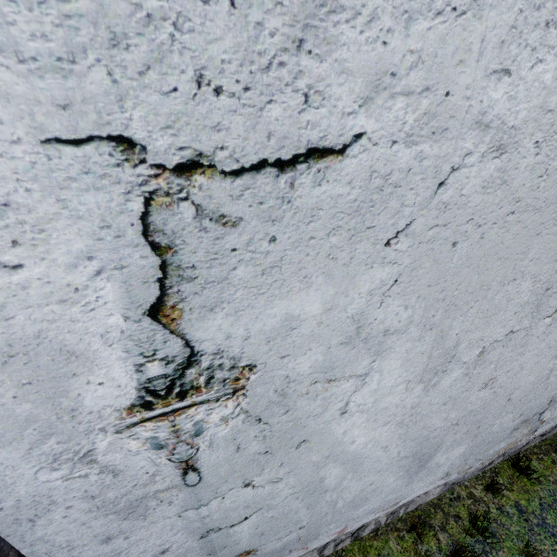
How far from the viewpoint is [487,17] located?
1.28 metres

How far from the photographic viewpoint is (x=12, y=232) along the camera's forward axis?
102 cm

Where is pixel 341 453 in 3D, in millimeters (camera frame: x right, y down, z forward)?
(587, 1634, 2739)

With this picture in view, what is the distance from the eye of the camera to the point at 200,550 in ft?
8.72

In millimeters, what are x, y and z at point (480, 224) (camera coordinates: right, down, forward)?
(1294, -346, 1906)

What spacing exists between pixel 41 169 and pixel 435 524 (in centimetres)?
614

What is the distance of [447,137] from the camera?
150 centimetres

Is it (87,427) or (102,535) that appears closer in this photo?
(87,427)

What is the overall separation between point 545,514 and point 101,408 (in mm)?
6473

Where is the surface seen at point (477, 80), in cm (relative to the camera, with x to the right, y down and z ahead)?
(93, -92, 141)

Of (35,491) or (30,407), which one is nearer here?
(30,407)

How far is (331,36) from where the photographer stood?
1098mm

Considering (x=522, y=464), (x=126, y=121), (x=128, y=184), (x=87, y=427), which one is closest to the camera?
(x=126, y=121)

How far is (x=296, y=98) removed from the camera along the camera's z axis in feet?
3.78

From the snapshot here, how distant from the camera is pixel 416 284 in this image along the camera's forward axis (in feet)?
6.44

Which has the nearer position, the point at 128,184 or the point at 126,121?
the point at 126,121

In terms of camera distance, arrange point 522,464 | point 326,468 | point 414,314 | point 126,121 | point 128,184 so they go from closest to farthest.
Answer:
1. point 126,121
2. point 128,184
3. point 414,314
4. point 326,468
5. point 522,464

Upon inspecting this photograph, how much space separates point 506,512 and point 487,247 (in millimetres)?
4964

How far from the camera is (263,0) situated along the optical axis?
3.21 ft

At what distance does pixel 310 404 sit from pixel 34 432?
5.34 ft

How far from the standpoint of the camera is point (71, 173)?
100 centimetres

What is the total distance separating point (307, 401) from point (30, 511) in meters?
1.76

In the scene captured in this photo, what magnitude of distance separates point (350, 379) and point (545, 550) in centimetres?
480
